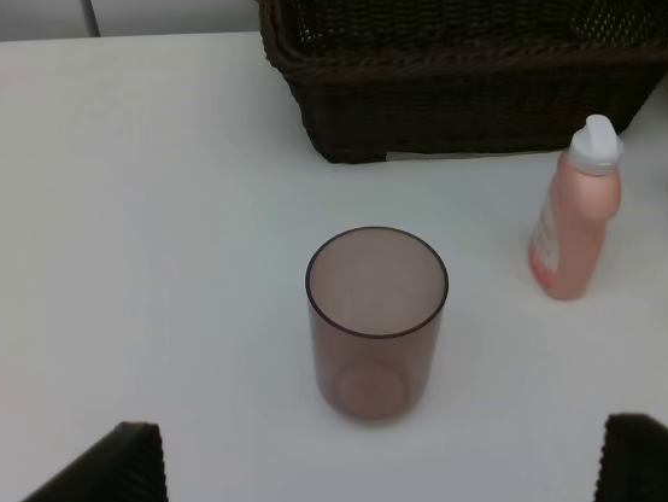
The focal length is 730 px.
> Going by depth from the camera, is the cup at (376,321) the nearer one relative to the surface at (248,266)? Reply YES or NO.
YES
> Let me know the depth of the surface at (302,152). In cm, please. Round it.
Depth: 56 centimeters.
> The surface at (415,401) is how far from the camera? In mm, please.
The surface at (415,401) sits about 409 millimeters away.
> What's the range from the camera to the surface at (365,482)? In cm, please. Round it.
I'd say 39 centimeters.
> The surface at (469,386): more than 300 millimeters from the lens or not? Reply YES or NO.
YES
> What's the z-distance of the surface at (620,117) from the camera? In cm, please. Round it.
53 centimeters or so.
